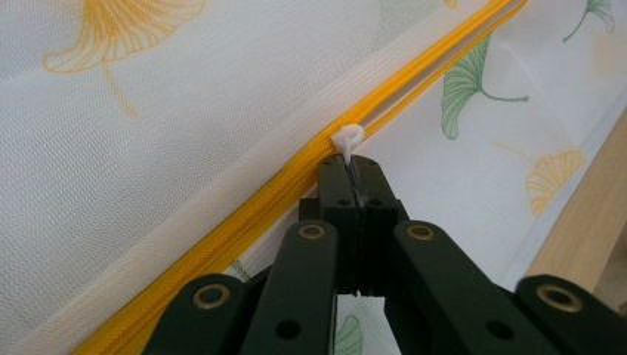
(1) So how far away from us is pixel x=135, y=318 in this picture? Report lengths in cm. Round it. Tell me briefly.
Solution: Measured from the camera, pixel x=135, y=318 is 8 centimetres away.
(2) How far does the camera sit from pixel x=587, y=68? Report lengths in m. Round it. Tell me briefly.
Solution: The z-distance from the camera to pixel x=587, y=68 is 0.20 metres.
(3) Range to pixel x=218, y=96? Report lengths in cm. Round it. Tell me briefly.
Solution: Looking through the camera, pixel x=218, y=96 is about 11 centimetres away.
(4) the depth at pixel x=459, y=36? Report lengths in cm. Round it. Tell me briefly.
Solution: The depth of pixel x=459, y=36 is 16 centimetres.
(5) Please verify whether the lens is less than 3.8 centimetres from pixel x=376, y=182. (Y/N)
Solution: N.
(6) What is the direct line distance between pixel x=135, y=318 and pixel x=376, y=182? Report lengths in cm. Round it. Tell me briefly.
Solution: Pixel x=135, y=318 and pixel x=376, y=182 are 7 centimetres apart.
